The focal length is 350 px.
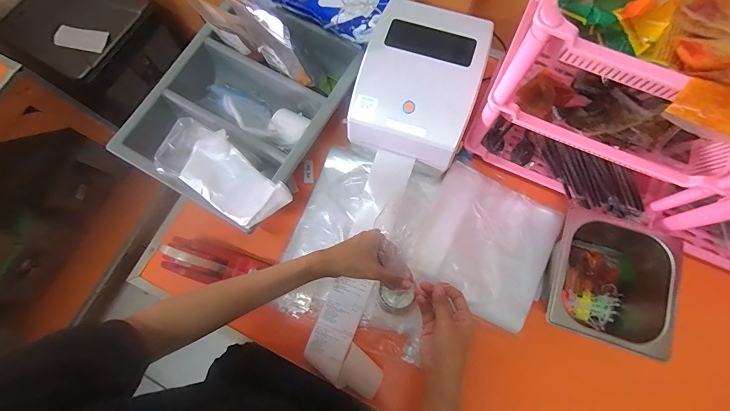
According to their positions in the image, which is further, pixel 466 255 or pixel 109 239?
pixel 109 239

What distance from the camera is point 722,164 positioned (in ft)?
1.430

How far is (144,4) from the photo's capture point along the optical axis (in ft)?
4.005

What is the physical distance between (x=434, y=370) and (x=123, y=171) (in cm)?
136.2

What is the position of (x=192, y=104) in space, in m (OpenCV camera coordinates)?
(-0.290, -0.170, 0.596)

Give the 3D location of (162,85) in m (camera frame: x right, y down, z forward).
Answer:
(-0.341, -0.202, 0.596)

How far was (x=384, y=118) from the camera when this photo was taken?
0.520 metres

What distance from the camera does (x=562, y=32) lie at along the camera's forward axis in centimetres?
32.0

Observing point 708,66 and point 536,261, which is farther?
point 536,261

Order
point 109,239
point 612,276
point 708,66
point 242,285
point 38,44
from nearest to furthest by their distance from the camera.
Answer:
point 708,66, point 242,285, point 612,276, point 38,44, point 109,239

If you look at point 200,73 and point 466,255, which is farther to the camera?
point 200,73

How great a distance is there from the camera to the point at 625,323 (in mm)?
541

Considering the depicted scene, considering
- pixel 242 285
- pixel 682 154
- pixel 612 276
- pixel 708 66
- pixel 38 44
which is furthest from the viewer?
pixel 38 44

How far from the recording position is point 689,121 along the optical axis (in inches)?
12.42

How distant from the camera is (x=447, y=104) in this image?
19.60 inches

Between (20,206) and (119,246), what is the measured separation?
36.7 cm

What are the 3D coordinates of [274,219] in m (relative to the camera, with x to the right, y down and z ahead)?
(-0.158, 0.025, 0.618)

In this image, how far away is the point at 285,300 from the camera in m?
0.582

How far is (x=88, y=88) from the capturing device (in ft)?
4.059

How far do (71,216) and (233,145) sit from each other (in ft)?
3.709

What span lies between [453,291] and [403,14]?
16.17 inches

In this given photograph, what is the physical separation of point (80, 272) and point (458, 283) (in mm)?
1485

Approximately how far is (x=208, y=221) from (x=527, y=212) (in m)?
0.540
